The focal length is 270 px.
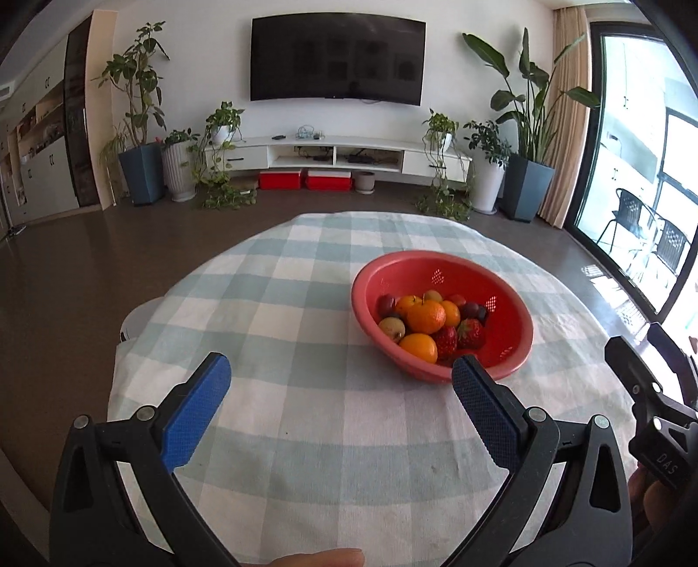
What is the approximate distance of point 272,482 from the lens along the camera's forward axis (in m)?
0.160

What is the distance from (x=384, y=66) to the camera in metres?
1.540

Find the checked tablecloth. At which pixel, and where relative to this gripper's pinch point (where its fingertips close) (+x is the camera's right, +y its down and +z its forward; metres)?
[284, 305], offset (-0.068, -0.004, 0.192)

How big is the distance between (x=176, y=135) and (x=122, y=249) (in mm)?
971

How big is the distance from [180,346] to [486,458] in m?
0.327

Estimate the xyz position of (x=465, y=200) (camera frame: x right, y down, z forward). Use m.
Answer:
(0.990, -0.635, 1.912)

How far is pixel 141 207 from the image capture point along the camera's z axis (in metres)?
1.886

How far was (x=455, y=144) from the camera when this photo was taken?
1.834 m

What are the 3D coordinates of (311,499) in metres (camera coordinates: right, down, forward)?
(-0.022, 0.163, 0.152)

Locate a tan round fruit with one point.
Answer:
(391, 327)

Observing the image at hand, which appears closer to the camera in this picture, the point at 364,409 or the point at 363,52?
the point at 364,409

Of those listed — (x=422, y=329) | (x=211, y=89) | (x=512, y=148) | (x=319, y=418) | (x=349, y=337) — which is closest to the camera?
(x=319, y=418)

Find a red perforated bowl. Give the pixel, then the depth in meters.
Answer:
(511, 332), 0.244 meters

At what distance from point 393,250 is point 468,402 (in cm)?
36.9

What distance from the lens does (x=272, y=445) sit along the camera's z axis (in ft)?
0.612

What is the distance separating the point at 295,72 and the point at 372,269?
6.735ft

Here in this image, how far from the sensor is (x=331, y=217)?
536 millimetres

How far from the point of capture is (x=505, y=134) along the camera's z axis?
174.5 cm

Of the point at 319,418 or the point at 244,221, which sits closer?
the point at 319,418

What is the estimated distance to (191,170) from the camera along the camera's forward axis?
1.776 meters
